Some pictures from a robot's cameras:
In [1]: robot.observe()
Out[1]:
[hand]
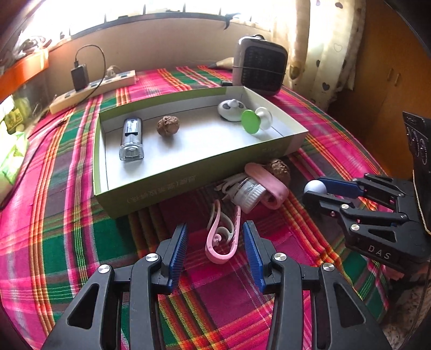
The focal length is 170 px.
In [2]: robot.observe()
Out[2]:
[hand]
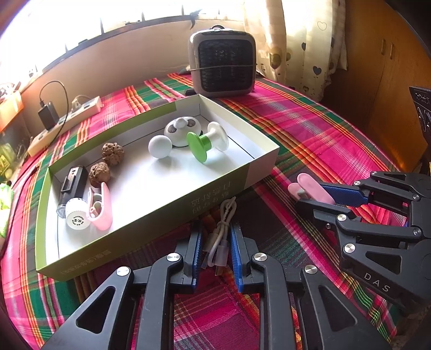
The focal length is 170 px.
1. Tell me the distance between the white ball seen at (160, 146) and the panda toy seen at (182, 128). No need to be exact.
4 cm
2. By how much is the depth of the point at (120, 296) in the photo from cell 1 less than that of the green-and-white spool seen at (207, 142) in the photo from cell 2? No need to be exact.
10 cm
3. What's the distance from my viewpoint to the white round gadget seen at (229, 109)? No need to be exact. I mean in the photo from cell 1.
22 cm
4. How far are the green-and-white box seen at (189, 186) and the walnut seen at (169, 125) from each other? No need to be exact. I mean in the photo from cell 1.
8 cm
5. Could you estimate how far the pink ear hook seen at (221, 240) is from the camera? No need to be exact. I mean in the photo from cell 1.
12 cm
